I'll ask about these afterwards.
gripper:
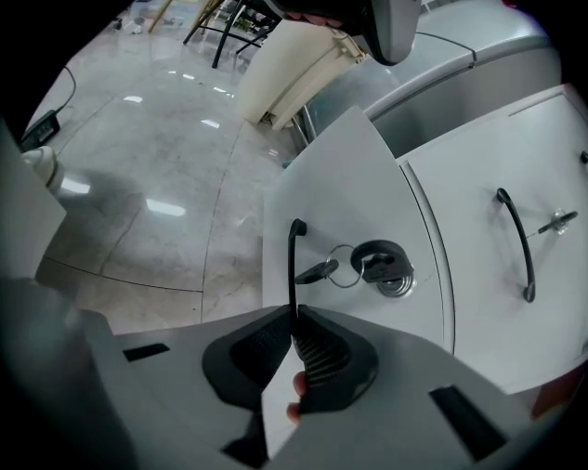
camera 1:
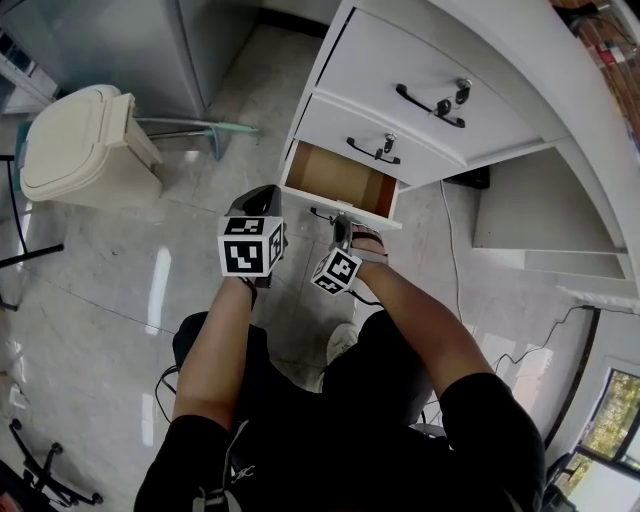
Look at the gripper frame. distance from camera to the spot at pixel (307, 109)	48.5 centimeters
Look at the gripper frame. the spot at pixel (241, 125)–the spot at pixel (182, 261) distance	42.0 centimeters
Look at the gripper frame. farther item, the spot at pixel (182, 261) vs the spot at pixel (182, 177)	The spot at pixel (182, 177)
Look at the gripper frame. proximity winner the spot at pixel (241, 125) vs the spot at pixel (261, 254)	The spot at pixel (261, 254)
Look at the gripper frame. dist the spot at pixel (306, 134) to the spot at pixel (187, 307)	62.8 centimeters
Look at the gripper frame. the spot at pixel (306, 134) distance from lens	47.9 centimeters
